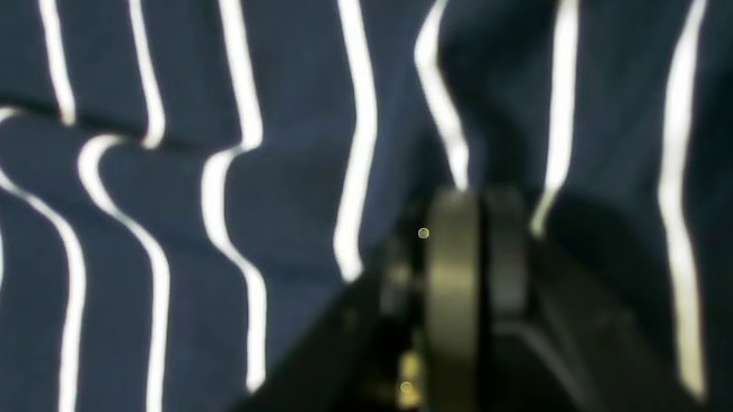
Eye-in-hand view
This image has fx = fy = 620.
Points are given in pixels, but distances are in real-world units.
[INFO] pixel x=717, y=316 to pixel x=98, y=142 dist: 6.0in.
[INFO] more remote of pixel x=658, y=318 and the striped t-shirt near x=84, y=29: The striped t-shirt near x=84, y=29.
